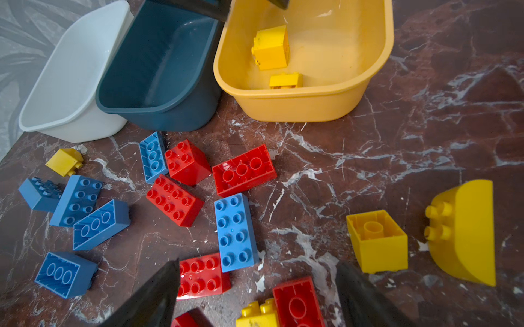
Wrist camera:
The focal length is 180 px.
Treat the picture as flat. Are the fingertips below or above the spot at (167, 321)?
The fingertips appear above the spot at (167, 321) in the picture.
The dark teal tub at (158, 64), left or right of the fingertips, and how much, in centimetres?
From here, 16.5 centimetres to the left.
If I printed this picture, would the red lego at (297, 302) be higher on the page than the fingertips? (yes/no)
No.
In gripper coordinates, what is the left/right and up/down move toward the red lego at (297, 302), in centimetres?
Aligning the claw with the red lego at (297, 302) in the gripper's frame takes 3.5 centimetres to the right and 6.8 centimetres down.
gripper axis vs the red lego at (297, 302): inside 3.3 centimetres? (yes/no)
No
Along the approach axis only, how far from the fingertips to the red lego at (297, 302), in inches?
Looks like 0.8 inches.
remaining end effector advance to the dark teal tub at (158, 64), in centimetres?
The dark teal tub at (158, 64) is 30.5 centimetres ahead.
